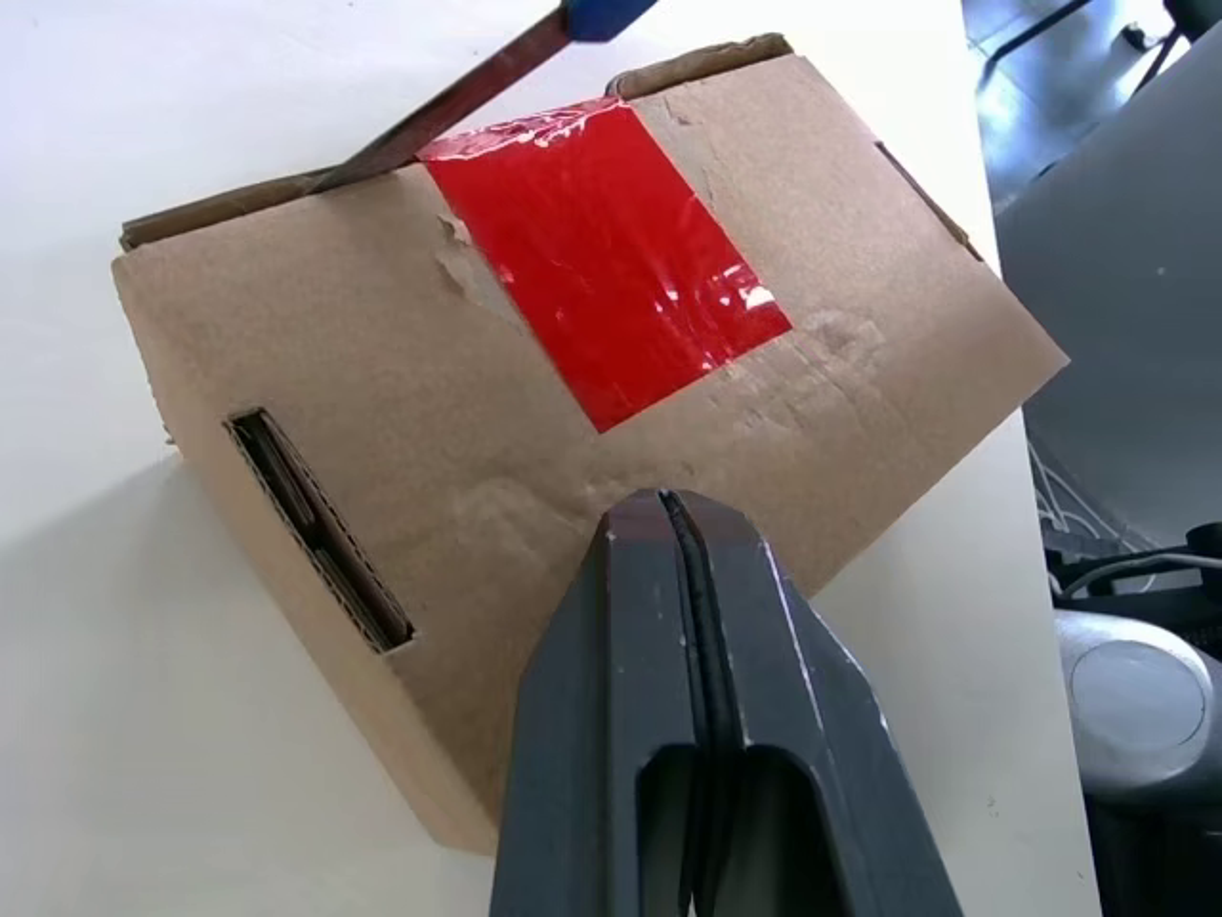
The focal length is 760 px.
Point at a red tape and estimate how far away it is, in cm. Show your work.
Location: (625, 277)
Opposite edges: (525, 119), (694, 379)
Apparent size = sqrt((694 - 525)**2 + (379 - 119)**2) = 310 px
True size ~ 5.0 cm
Depth = focal length * true size / apparent size = 760 * 5.0 / 310 = 12.3 cm
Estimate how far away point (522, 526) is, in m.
0.099
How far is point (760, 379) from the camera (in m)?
0.119
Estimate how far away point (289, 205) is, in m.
0.107
